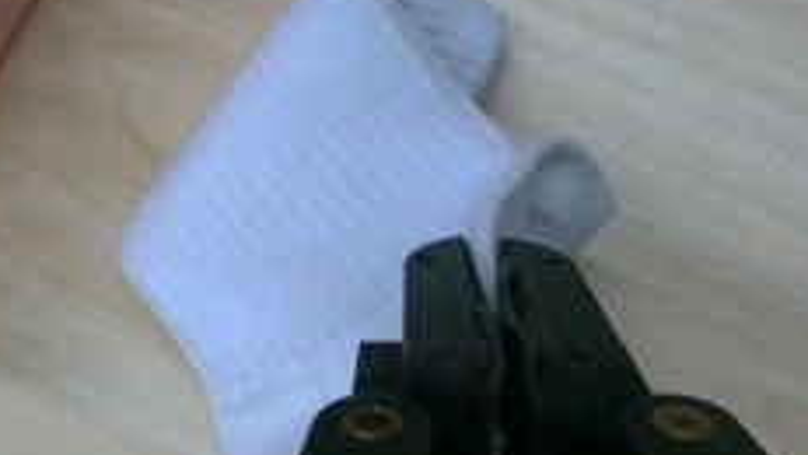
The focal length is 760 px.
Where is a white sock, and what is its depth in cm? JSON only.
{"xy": [299, 232], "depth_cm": 14.5}
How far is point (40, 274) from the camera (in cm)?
16.5
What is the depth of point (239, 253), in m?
0.147
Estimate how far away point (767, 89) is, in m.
0.156
